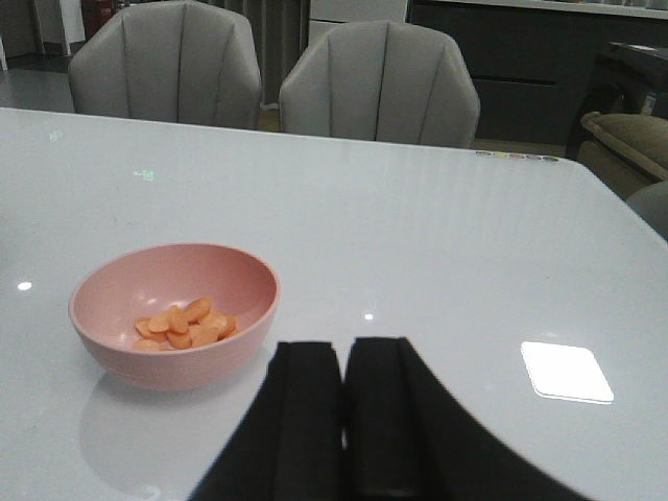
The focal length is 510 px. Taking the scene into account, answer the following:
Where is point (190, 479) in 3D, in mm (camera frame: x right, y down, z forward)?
(-83, 136, 291)

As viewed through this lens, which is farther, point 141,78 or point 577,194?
point 141,78

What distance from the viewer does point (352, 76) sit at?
130.3 cm

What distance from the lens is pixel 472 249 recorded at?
562mm

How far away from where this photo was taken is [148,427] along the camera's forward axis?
321 mm

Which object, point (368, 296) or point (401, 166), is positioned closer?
point (368, 296)

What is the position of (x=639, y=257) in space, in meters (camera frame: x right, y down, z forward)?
(0.335, 0.020, 0.574)

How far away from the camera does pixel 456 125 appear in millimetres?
1241

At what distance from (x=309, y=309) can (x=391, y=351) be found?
0.331 metres

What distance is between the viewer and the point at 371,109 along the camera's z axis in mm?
1330

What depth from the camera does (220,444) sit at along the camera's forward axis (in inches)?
12.36

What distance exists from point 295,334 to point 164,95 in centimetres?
113.1

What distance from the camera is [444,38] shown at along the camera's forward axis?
1.274m

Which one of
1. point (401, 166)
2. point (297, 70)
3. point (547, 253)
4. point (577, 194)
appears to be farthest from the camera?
point (297, 70)

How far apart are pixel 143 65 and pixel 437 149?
2.793ft

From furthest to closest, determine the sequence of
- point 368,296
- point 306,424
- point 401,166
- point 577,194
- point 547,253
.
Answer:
point 401,166 → point 577,194 → point 547,253 → point 368,296 → point 306,424

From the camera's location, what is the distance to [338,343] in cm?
40.0

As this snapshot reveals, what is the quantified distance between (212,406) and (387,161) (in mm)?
560

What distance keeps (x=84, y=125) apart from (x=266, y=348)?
69.7 cm

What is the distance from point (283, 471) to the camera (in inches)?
3.11

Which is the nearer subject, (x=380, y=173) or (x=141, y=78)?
(x=380, y=173)

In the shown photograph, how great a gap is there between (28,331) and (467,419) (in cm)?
40.6

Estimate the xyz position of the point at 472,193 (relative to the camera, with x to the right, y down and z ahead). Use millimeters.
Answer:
(187, -64, 715)
